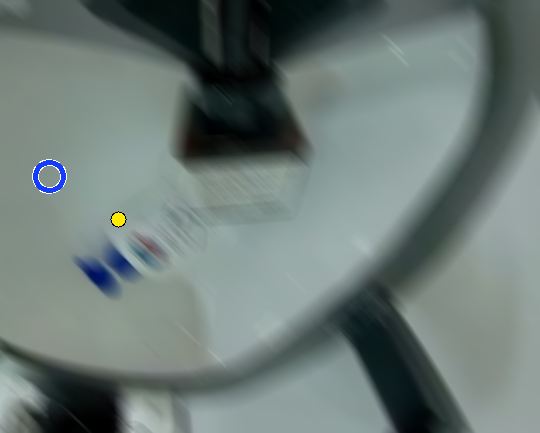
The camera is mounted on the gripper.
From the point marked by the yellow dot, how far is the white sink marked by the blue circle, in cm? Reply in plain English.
8.5 centimetres or so.
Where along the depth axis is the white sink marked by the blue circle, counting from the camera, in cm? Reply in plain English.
The depth is 14.3 centimetres.
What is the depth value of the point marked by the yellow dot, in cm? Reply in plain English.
It's roughly 19.7 centimetres from the lens.
